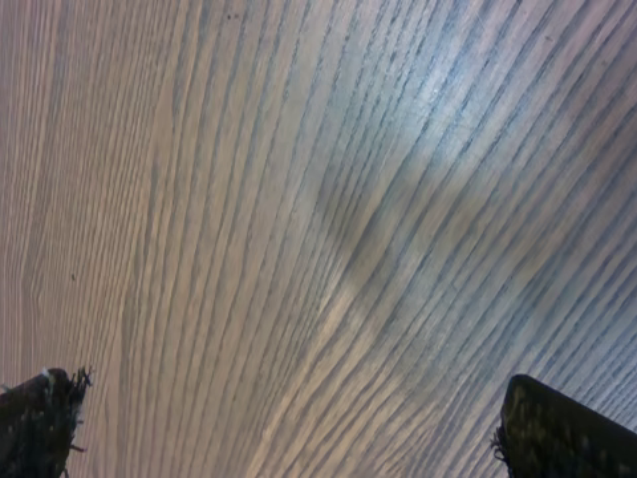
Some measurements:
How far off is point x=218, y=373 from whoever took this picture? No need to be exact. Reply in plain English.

Measured from the camera, point x=218, y=373 is 26 cm away.

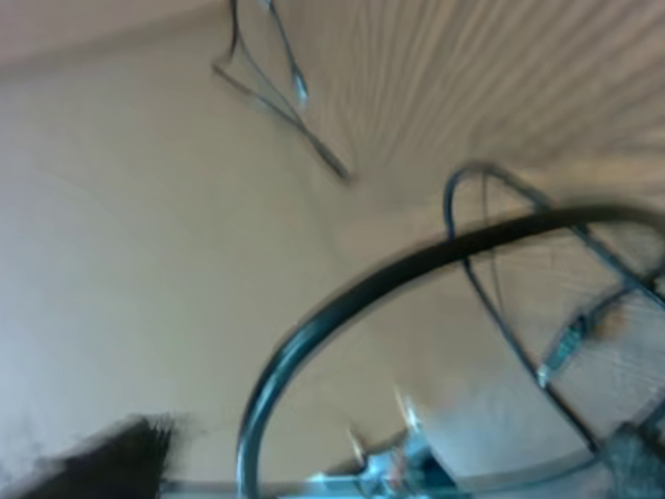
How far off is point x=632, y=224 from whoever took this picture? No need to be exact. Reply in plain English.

Measured from the camera, point x=632, y=224 is 16 cm away.

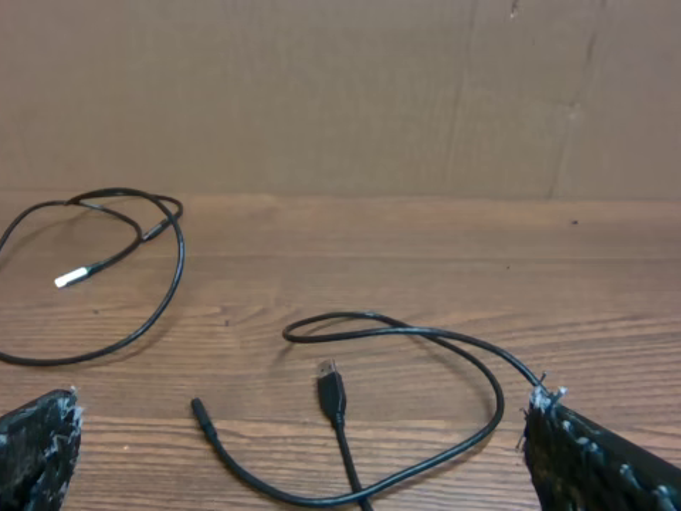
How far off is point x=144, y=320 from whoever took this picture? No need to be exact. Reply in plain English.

Measured from the camera, point x=144, y=320 is 38 cm away.

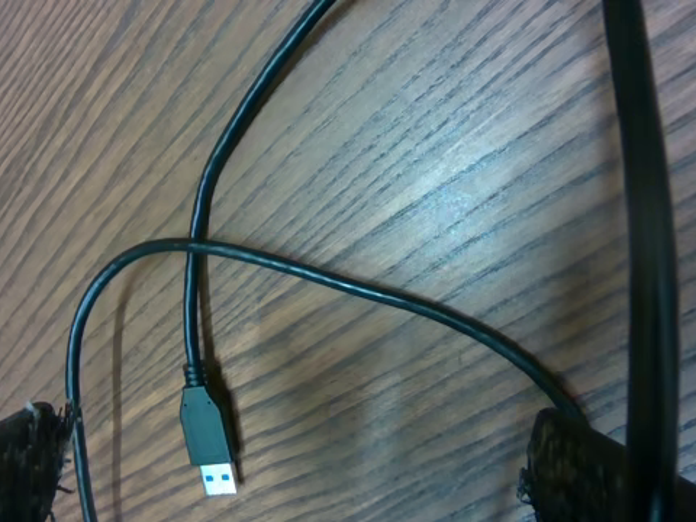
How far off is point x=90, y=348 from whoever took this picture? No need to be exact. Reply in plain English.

Measured from the camera, point x=90, y=348 is 19 cm away.

